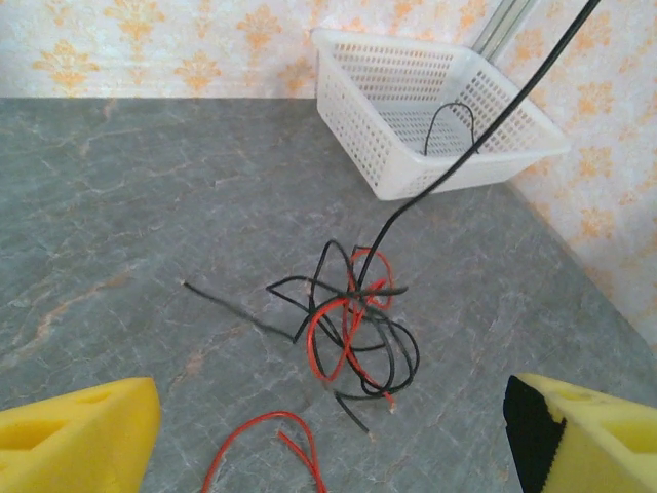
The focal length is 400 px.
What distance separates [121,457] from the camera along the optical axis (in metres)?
0.081

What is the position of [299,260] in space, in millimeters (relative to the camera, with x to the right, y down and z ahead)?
(-25, 13, 423)

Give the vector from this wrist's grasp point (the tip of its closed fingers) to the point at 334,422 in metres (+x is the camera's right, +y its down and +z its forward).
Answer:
(0.008, 0.110, 0.239)

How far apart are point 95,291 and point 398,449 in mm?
284

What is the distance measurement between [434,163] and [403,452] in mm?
281

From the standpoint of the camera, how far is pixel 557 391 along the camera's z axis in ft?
0.262

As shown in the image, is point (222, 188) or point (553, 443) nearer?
point (553, 443)

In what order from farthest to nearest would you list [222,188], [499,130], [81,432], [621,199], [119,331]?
[499,130] → [621,199] → [222,188] → [119,331] → [81,432]

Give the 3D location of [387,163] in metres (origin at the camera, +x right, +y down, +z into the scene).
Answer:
(0.074, -0.097, 0.466)

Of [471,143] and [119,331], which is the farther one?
[471,143]

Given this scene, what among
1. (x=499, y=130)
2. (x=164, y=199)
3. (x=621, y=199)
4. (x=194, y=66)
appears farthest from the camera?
(x=499, y=130)

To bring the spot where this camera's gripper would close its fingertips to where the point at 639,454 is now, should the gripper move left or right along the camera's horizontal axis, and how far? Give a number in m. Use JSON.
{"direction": "right", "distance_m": 0.046}

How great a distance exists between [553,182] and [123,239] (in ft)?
2.128

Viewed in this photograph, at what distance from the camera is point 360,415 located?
34.4cm

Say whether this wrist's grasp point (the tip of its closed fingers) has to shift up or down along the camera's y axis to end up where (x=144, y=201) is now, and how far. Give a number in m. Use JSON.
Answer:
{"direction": "up", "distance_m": 0.080}

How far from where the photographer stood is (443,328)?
434 mm

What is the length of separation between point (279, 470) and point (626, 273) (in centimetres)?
59.3

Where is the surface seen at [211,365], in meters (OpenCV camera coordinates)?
(-0.090, 0.095, 0.327)

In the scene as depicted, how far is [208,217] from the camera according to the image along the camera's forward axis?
417 millimetres

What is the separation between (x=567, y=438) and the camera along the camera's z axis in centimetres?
7.0

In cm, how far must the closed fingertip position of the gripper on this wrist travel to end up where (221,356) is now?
26.1

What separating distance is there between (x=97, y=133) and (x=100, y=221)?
12.5 cm

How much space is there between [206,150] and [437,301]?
0.319 metres

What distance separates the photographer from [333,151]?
556 mm

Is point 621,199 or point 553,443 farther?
point 621,199

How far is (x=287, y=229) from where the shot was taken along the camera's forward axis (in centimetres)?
44.3

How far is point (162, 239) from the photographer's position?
38.2 centimetres
